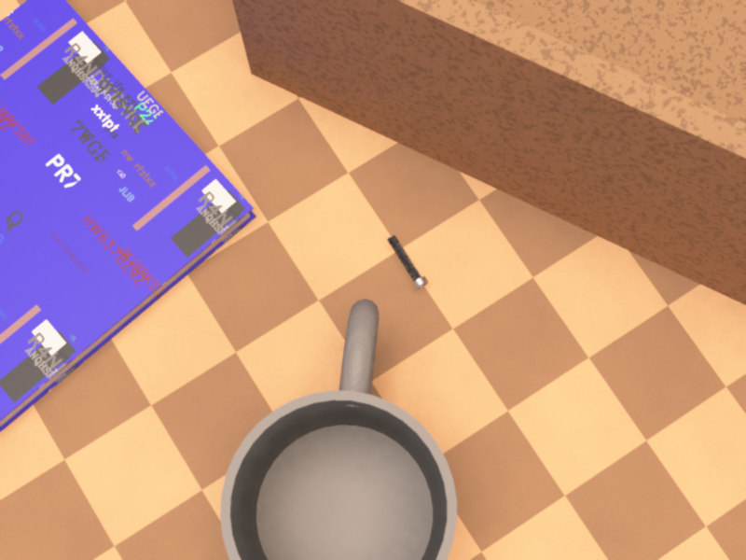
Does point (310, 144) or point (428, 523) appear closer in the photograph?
point (428, 523)

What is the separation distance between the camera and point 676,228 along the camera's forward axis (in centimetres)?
39.6

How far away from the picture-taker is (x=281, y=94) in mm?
455

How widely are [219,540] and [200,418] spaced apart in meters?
0.047

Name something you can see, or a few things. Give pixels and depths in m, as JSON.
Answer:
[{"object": "mug", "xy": [340, 474], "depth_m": 0.416}]

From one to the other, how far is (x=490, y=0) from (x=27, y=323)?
228 millimetres

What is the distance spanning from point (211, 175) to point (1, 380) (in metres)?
0.111

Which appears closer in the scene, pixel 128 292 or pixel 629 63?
pixel 128 292

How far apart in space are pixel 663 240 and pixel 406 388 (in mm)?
112

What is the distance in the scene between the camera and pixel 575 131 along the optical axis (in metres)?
0.360

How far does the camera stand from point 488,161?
0.423m

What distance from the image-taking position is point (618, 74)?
1.078 ft

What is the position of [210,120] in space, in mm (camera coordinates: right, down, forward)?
(-67, -65, 452)

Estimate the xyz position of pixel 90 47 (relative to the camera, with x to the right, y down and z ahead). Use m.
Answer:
(-0.114, -0.094, 0.446)

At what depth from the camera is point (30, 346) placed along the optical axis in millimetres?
418

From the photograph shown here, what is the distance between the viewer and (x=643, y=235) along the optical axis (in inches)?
16.44

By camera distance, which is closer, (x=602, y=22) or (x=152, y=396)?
(x=152, y=396)

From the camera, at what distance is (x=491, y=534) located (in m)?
0.415
